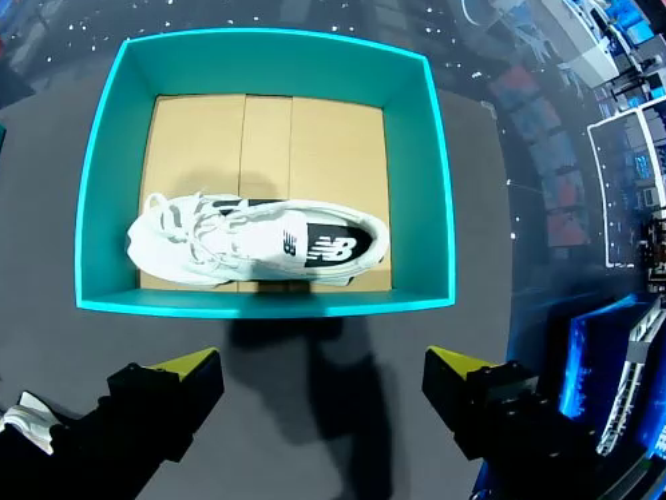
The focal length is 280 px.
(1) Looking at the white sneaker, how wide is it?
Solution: 77mm
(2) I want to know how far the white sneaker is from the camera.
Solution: 268mm
